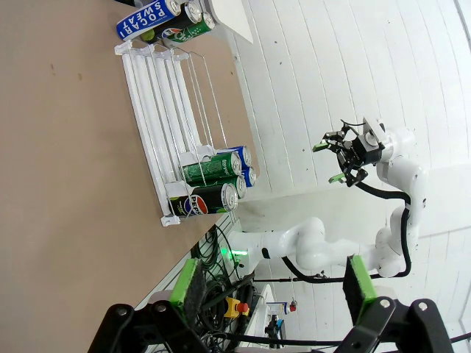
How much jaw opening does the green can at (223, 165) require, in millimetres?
Close to 43 millimeters.
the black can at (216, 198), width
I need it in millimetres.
I'd say 52 millimeters.
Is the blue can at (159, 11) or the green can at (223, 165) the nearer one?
That's the blue can.
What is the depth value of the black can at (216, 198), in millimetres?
The depth is 487 millimeters.
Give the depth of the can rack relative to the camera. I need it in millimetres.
556 millimeters from the camera.
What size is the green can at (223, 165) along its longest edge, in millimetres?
131 millimeters, roughly.
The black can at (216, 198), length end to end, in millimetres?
About 134 millimeters.
